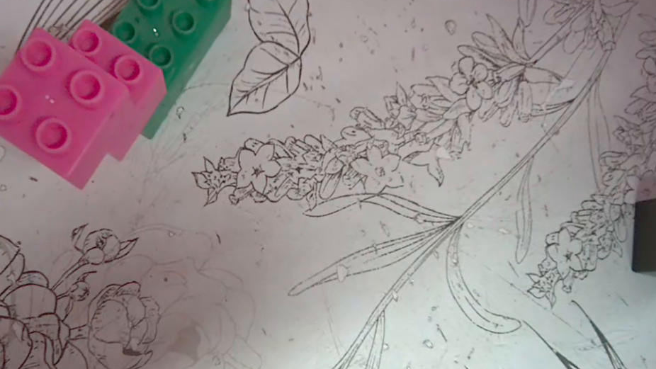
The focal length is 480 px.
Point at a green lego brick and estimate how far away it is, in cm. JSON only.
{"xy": [170, 23], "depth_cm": 18.8}
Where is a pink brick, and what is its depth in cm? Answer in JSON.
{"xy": [109, 47], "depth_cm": 16.4}
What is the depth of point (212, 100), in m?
0.206
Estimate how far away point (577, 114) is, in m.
0.228
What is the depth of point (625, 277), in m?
0.221
